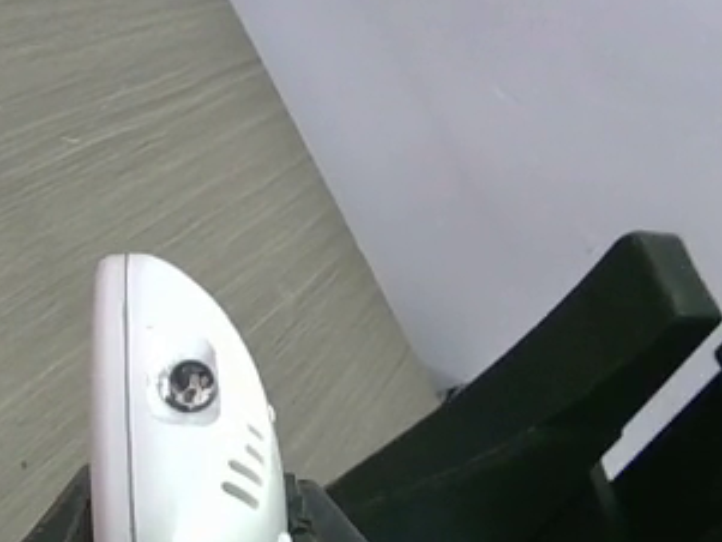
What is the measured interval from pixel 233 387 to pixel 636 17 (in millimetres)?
591

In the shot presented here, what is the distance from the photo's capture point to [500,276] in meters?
0.71

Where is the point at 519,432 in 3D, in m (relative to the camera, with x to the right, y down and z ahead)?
(0.029, 0.030, 0.180)

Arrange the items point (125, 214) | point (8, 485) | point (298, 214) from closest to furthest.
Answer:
point (8, 485) < point (125, 214) < point (298, 214)

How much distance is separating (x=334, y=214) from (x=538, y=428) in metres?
0.53

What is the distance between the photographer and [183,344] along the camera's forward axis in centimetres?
9.5

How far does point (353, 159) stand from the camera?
0.71 metres

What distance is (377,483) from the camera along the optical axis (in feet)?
0.62

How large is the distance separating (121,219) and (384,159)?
271mm

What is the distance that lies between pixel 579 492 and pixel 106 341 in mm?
133

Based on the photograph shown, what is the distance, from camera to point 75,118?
48.0cm

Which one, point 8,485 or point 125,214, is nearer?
point 8,485

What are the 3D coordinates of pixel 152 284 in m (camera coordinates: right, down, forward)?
(-0.022, 0.001, 0.098)

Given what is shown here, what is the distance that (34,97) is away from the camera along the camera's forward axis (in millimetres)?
460

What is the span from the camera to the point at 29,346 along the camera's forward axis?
393 mm

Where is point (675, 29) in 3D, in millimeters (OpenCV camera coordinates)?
(190, -146, 630)

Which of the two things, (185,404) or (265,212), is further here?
(265,212)

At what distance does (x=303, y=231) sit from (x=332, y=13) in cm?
16.0

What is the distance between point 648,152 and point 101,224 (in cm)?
37.1

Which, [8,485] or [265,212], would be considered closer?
[8,485]

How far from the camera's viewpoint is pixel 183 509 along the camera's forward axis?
3.47 inches

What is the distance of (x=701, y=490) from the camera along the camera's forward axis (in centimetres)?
18.5

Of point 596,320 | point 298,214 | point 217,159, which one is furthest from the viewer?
point 298,214
